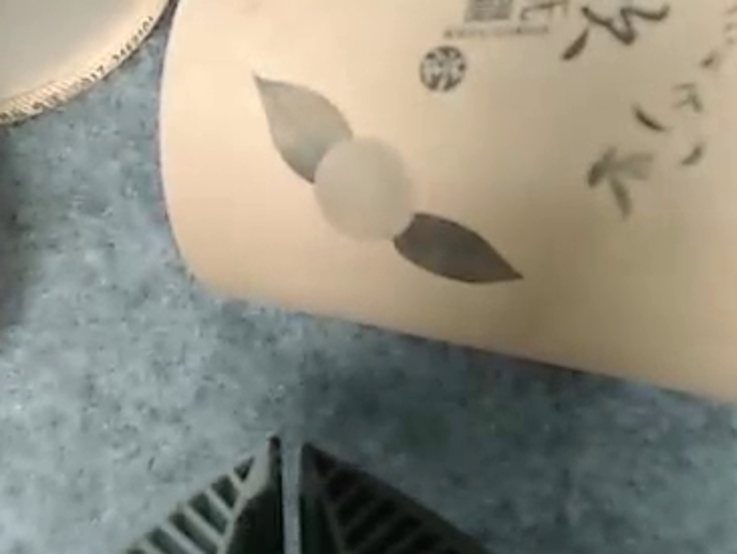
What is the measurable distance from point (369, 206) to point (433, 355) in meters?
0.050

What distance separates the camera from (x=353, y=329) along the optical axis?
0.531 feet

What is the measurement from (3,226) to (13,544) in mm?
58

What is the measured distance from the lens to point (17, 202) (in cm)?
17.2

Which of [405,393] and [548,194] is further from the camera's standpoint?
[405,393]

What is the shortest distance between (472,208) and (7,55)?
0.094 metres

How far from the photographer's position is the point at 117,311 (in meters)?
0.166

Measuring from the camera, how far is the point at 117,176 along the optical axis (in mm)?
172

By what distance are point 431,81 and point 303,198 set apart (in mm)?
22

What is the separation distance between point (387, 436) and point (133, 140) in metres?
0.074

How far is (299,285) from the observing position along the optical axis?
0.422 ft

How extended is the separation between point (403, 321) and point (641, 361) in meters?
0.032

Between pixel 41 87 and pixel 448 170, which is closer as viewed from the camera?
pixel 448 170

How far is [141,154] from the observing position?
0.173m

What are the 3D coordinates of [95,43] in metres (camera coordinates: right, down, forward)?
(-0.051, -0.044, 0.172)

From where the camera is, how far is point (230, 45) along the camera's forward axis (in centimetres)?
12.1

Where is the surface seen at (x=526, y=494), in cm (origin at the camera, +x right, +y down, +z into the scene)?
(2.6, 3.6, 15.3)

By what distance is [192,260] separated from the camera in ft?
0.430

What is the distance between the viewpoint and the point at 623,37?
10.5 centimetres

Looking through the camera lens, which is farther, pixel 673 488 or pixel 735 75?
pixel 673 488

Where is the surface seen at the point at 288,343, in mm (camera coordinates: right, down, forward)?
(-14, 12, 162)
